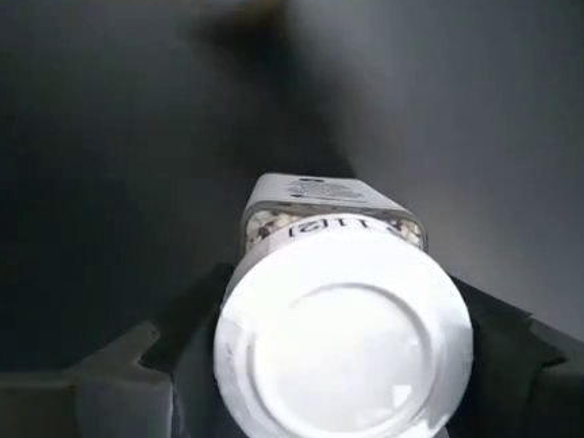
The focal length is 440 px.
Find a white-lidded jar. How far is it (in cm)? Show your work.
Pixel: (345, 334)
Opposite edges: (219, 317), (471, 334)
Apparent span = sqrt((471 - 219)**2 + (334 - 317)**2) = 253 px
Physical span ~ 4.4 cm
Distance = focal length * physical span / apparent span = 440 * 4.4 / 253 = 7.7 cm
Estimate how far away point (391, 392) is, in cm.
7.9
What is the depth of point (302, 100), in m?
0.181
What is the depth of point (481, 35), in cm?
17.6
